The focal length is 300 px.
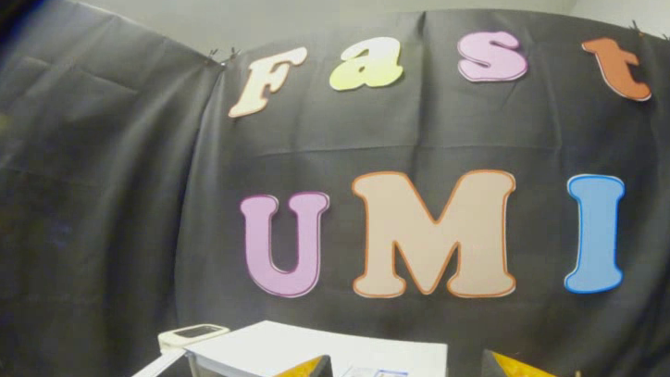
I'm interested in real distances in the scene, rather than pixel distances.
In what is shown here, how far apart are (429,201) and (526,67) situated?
1.673ft

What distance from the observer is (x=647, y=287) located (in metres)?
0.365

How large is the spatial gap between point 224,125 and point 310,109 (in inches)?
14.25

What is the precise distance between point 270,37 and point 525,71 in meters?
1.031

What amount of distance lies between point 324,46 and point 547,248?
96.1cm

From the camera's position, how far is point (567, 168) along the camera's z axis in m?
0.530

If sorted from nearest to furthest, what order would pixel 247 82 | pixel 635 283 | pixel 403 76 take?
pixel 635 283 < pixel 403 76 < pixel 247 82

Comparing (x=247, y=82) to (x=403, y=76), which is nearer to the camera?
(x=403, y=76)

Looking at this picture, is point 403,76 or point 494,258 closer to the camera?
point 494,258

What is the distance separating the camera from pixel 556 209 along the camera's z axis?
524 mm

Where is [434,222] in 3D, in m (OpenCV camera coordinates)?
(0.223, 0.085, 0.638)

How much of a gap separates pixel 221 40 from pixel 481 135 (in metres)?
1.197

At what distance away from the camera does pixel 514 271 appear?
1.756ft

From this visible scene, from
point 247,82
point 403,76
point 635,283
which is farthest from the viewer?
point 247,82

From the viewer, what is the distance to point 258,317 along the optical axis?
76.9cm

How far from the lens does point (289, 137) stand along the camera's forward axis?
86.9 centimetres

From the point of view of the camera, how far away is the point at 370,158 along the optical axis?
29.32 inches

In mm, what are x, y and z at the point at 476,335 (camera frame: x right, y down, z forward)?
(307, 373, 535)

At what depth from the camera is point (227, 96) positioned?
105.8 centimetres

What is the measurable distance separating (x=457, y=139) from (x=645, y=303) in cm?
67.9

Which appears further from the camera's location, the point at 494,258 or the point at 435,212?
the point at 435,212

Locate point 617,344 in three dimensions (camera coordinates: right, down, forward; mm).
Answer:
(659, 402, 367)

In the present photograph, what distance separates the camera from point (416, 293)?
61.9 cm
